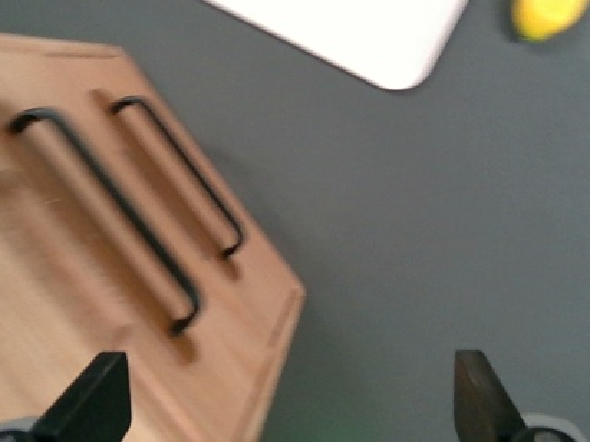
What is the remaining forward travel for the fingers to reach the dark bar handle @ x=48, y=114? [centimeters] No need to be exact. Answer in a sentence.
The along-axis distance from the fingertips to the dark bar handle @ x=48, y=114 works out to 19 cm.

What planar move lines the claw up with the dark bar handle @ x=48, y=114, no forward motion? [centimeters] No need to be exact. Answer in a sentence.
Before approaching the dark bar handle @ x=48, y=114, the arm must first move 16 cm left and 6 cm up.

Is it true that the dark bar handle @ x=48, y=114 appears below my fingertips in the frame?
No.

